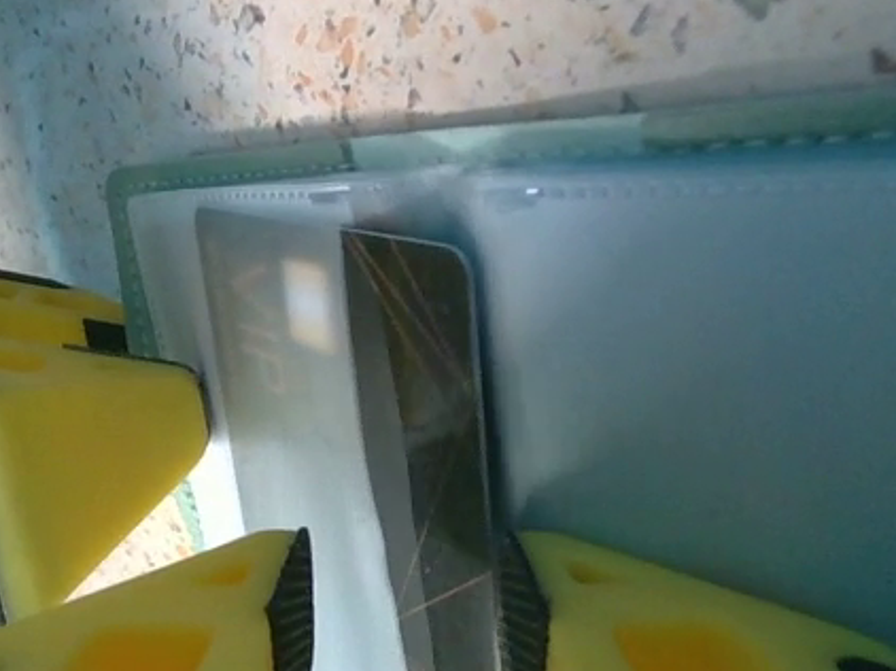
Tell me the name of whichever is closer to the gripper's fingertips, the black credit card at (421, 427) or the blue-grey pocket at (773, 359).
the black credit card

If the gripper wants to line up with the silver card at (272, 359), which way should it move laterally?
left

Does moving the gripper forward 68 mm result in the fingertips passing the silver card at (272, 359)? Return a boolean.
true

